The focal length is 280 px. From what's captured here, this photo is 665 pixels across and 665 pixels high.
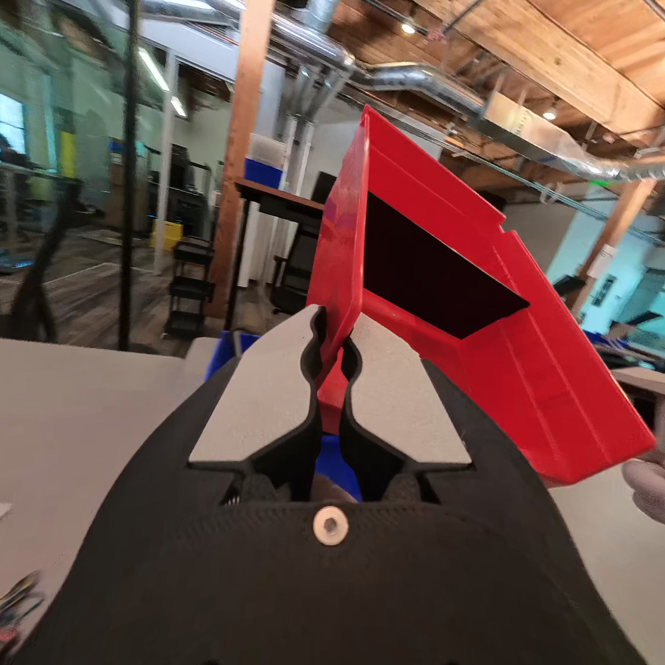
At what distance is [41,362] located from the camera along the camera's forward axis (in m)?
0.518

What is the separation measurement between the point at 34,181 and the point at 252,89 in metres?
3.181

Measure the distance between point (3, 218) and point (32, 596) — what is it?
497.1 cm

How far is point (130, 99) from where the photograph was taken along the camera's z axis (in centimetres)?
124.2

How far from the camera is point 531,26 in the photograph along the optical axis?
2.606 meters

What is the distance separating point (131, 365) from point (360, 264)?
63.6cm

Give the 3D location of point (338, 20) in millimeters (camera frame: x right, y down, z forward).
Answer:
(68, -3510, 3140)

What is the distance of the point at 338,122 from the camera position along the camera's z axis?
413.2cm

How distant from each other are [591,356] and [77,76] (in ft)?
20.657

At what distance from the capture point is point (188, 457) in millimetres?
64

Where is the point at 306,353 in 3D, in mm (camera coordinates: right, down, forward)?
(-9, 7, 95)

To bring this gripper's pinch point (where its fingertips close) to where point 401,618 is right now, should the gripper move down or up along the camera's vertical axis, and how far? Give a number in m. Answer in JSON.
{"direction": "down", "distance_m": 0.051}

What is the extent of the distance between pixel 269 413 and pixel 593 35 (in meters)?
4.607

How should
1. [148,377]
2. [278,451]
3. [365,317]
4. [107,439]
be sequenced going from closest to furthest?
[278,451]
[365,317]
[107,439]
[148,377]

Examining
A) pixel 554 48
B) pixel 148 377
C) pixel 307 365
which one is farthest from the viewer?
pixel 554 48

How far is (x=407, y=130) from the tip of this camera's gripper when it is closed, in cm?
536.5

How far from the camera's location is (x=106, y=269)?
10.766ft

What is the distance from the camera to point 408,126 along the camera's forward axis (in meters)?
4.234

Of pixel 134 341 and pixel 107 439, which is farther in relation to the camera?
pixel 134 341

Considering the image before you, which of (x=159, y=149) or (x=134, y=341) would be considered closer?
(x=134, y=341)

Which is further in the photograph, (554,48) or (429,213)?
(554,48)

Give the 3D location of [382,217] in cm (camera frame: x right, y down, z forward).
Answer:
(3.8, -8.7, 21.1)

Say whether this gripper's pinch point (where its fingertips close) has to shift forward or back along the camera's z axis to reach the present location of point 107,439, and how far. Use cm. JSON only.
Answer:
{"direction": "forward", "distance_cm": 26.2}

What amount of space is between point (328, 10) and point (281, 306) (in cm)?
239.0

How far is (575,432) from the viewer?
0.645ft

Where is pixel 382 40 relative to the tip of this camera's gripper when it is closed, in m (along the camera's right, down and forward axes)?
(0.599, -3.461, 3.174)

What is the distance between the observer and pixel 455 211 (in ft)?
1.085
